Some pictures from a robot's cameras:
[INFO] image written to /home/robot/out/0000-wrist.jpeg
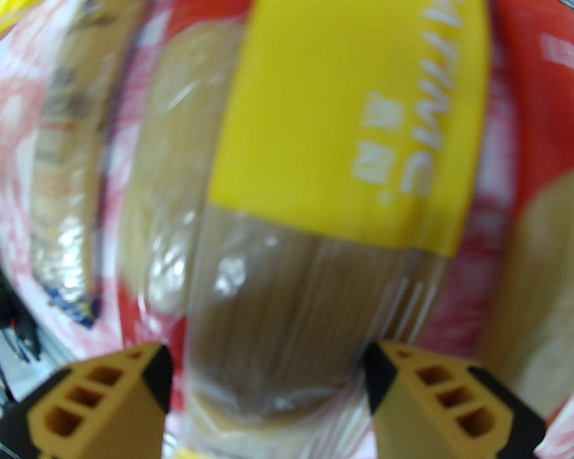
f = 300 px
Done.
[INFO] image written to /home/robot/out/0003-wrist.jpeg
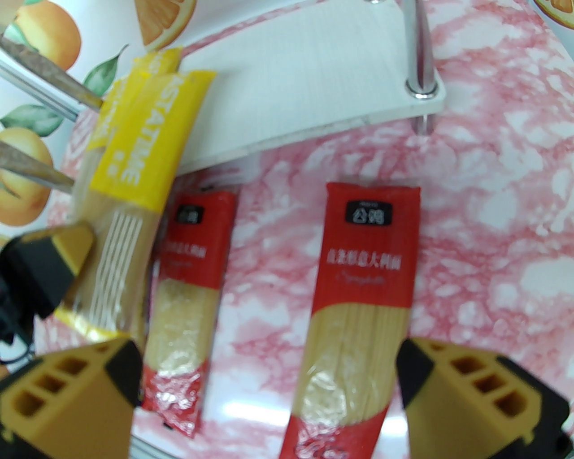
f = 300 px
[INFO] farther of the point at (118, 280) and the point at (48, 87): point at (48, 87)
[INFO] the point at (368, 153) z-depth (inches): 11.2
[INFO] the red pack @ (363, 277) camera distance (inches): 8.9
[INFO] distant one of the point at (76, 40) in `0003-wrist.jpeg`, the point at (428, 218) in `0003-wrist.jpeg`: point at (76, 40) in `0003-wrist.jpeg`
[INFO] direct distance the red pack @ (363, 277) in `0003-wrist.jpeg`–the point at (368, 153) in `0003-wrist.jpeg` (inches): 5.1
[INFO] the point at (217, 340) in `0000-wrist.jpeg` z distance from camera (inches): 3.5
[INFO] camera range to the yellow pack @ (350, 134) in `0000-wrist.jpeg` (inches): 2.9
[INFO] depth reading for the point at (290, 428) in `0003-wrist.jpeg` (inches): 8.4
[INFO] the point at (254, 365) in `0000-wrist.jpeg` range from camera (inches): 3.4
